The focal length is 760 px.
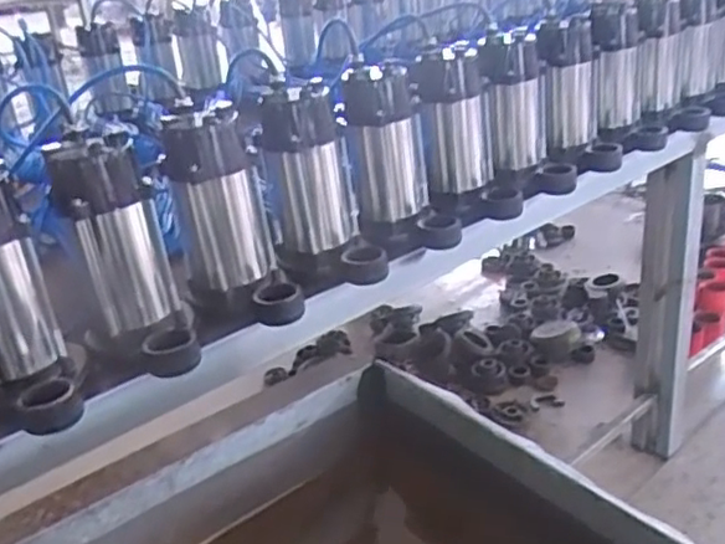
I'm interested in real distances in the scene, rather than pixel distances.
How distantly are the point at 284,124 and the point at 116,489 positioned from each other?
448 mm

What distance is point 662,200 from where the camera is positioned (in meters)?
1.44

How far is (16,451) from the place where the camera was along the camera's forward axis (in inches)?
29.24

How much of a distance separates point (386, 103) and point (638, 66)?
0.52m

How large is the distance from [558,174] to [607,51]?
23.5 centimetres

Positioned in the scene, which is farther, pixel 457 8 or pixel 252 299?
pixel 457 8

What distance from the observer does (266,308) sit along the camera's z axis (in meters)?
0.84

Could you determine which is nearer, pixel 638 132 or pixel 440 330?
pixel 638 132

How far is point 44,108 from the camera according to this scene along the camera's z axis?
5.094 feet

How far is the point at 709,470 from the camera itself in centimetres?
159.7

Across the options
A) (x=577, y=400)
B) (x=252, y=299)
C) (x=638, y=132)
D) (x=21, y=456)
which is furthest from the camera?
(x=577, y=400)

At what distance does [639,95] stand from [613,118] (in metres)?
0.06

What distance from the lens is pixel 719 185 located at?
2618mm

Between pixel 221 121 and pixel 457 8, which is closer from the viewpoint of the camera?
pixel 221 121

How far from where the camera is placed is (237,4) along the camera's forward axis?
1.78m

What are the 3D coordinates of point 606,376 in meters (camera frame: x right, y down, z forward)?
(0.641, 0.276, 1.974)

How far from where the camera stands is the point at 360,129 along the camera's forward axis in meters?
0.96

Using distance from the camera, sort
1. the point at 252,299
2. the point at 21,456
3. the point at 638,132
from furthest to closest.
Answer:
the point at 638,132 > the point at 252,299 > the point at 21,456

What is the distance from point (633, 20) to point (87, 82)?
4.009 feet

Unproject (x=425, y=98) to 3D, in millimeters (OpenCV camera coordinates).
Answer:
(85, -235, 1027)

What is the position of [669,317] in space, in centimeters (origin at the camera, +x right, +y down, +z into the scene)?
(63.3, 9.3, 154.3)

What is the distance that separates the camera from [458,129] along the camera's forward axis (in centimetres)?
106.2

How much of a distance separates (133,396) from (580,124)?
82.7cm
